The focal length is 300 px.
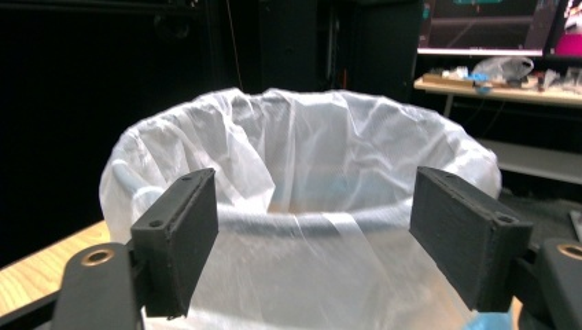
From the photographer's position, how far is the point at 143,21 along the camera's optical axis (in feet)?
4.079

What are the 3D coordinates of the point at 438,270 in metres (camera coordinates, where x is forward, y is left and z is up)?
(0.120, -0.060, -0.042)

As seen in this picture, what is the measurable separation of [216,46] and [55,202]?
38.05 inches

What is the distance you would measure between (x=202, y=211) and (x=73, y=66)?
1.301 meters

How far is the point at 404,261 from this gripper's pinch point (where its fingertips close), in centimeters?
4.7

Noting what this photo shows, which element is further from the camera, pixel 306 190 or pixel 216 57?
pixel 216 57

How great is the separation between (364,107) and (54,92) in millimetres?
1195

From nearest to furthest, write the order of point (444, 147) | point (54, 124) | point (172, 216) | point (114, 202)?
point (172, 216)
point (114, 202)
point (444, 147)
point (54, 124)

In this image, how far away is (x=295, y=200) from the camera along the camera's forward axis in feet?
1.079

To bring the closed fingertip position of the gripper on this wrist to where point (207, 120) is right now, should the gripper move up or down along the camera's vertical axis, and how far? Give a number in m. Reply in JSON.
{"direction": "up", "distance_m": 0.051}

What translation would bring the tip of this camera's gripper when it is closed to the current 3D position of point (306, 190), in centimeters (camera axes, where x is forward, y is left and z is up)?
(21.1, -0.9, -1.8)

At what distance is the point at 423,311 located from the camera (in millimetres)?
121

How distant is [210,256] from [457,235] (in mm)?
83

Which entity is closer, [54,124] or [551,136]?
[54,124]

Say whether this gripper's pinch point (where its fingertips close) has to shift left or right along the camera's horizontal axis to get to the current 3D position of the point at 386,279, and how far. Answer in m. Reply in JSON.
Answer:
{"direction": "right", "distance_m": 0.030}

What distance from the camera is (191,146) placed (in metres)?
0.263

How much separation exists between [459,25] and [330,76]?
0.793 m

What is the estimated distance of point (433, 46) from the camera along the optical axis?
1602 millimetres

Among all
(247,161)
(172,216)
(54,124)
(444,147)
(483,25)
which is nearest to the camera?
(172,216)

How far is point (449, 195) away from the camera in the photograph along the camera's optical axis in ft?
0.260

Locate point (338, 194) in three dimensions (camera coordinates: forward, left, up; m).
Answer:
(0.310, -0.051, -0.030)

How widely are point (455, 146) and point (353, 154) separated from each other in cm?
11.8

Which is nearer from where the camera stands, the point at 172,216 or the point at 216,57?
the point at 172,216

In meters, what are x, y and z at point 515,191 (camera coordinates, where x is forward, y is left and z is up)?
(1.854, -1.416, -0.162)

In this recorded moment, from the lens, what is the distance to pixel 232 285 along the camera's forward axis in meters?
0.111

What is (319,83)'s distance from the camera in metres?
1.992

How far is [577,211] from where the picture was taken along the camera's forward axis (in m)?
1.701
